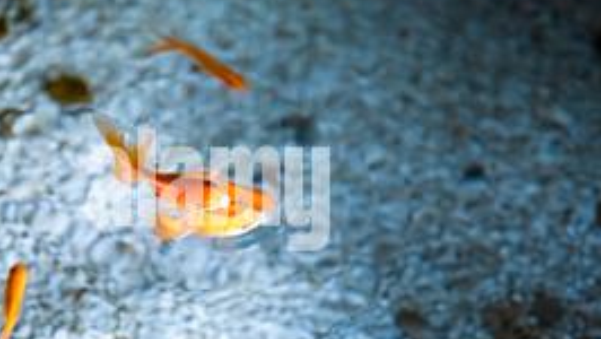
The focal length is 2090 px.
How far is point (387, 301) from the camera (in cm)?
141.4
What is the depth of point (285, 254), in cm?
142.1
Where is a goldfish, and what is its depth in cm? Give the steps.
Location: (188, 193)
Edges: (96, 125), (256, 227)
Size in the image = sqrt((256 - 96)^2 + (227 - 125)^2) = 190 px
Actual size: about 12.9 cm
Distance = focal length * actual size / size in the image = 2090 * 12.9 / 190 = 141.9 cm
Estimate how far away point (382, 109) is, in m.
1.422
